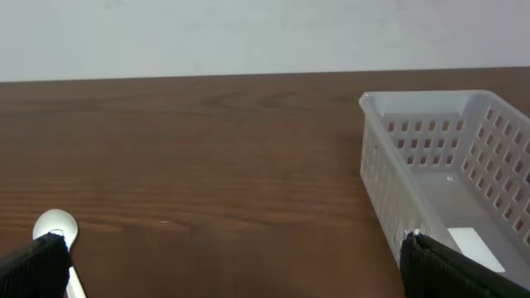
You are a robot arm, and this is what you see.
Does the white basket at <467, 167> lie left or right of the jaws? right
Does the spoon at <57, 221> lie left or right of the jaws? left
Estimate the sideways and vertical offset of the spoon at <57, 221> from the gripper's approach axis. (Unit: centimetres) 16.3cm to the left, 15.2cm down
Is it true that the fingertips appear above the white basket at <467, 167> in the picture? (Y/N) N
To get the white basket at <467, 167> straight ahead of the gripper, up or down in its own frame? down
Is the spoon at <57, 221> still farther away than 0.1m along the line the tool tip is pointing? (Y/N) Y
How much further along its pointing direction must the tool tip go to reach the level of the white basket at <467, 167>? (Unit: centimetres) 23.2cm
